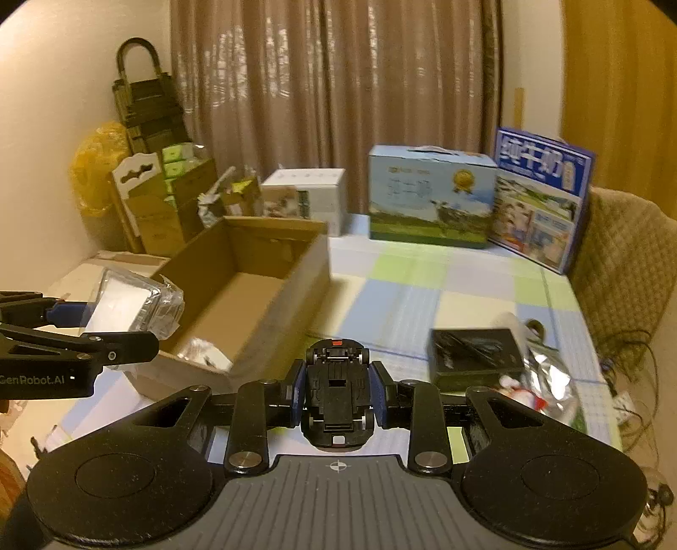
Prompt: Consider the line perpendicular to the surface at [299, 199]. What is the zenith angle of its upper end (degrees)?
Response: 89 degrees.

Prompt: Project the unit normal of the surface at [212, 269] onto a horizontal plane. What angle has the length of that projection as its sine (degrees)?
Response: 89 degrees.

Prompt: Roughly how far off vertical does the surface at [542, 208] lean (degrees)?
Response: 1 degree.

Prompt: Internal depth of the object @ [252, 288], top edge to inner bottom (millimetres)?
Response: 128 mm.

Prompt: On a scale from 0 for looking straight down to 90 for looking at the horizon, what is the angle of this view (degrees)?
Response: 57 degrees.

